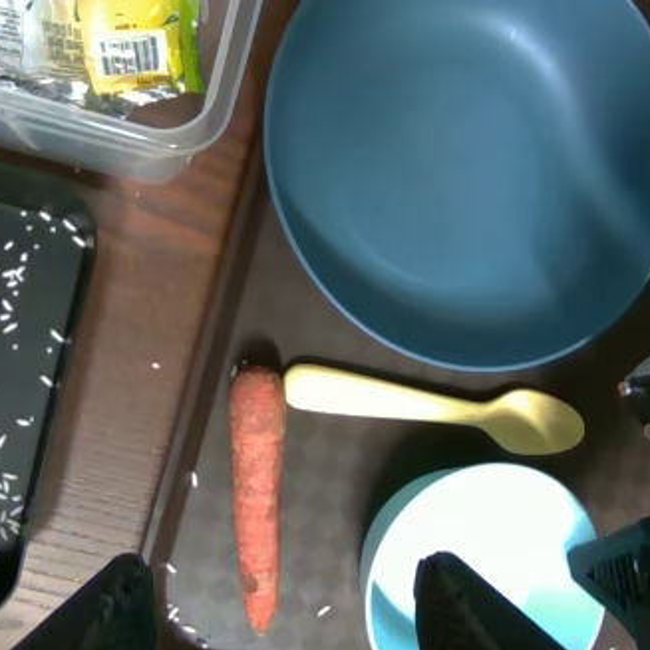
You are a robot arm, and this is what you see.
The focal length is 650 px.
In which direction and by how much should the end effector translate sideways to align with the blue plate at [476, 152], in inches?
4.0 in right

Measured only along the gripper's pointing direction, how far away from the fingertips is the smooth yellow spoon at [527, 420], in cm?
21.4 cm

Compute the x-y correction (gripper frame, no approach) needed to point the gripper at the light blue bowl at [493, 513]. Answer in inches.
4.2 in right and 5.4 in down

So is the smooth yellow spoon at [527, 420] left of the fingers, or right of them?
right

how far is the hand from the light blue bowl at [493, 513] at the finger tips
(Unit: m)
0.250 m

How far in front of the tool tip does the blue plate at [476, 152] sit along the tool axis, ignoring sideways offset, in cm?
27.7 cm

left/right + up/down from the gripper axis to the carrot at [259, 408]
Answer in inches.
0.3 in left and 3.0 in down

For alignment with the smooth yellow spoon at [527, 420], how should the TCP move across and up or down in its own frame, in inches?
5.1 in right and 4.0 in down

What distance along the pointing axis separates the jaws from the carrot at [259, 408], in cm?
18.0 cm

